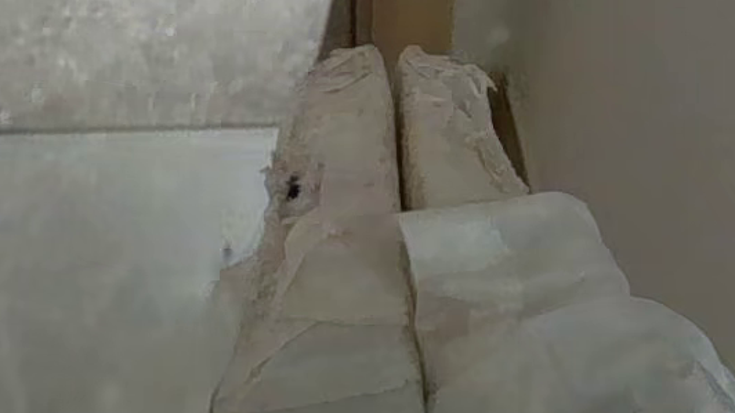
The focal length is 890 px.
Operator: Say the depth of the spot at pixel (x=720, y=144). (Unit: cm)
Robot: 42.7 centimeters.
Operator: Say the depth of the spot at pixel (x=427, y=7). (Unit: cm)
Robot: 77.9 centimeters.
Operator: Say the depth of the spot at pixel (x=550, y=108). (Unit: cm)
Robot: 72.8 centimeters.
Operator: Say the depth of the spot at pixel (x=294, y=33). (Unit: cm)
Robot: 99.4 centimeters.
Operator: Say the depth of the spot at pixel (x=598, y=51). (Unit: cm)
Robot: 59.0 centimeters.
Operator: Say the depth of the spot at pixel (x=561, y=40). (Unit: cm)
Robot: 67.7 centimeters.
